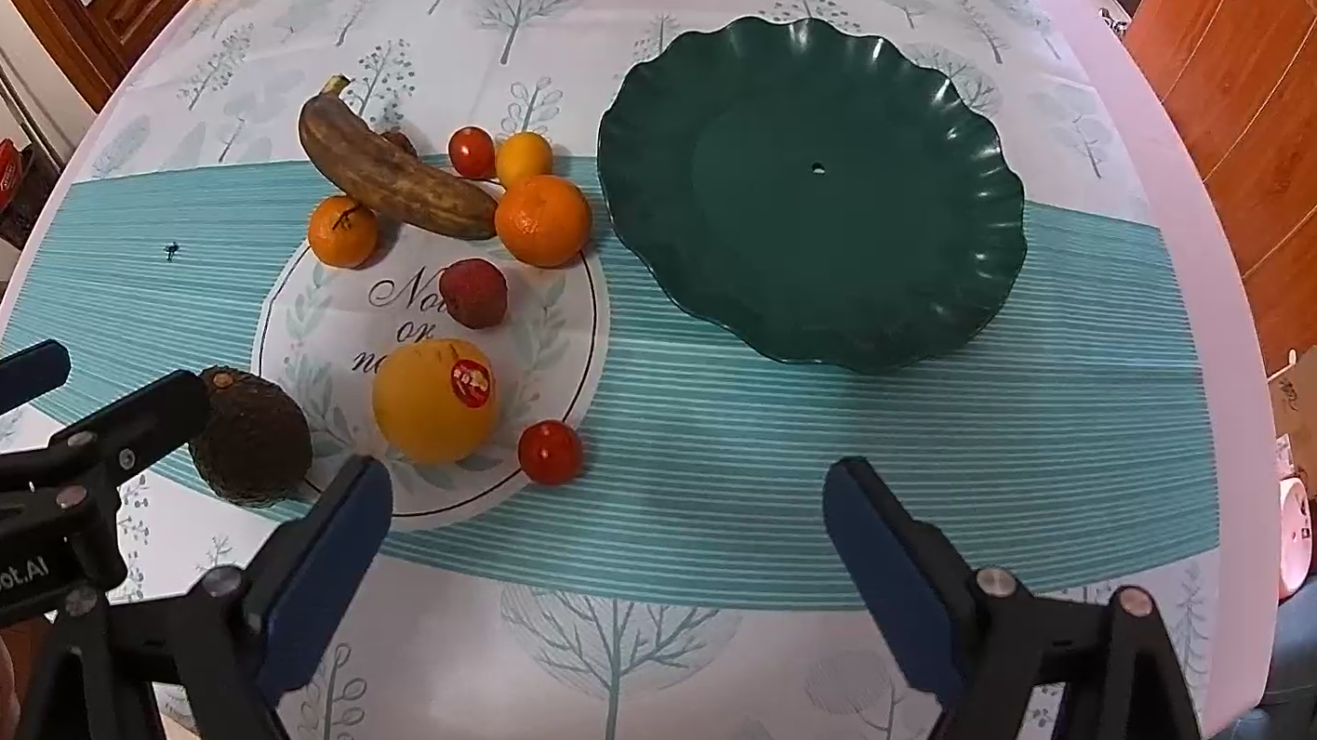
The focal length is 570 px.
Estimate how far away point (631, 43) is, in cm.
36.9
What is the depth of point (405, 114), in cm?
35.6
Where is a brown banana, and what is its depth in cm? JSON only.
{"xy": [370, 166], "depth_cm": 26.8}
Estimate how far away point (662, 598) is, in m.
0.211
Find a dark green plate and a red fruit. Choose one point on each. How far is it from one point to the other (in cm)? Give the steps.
Dark green plate: pixel (809, 188), depth ≈ 28.8 cm
Red fruit: pixel (551, 452), depth ≈ 22.2 cm
Offset in the image plane ≈ 17.9 cm
Depth offset = 28.8 - 22.2 = 6.6 cm
Total distance = sqrt(offset in the image plane^2 + depth offset^2) = sqrt(17.9^2 + 6.6^2) = 19.1 cm
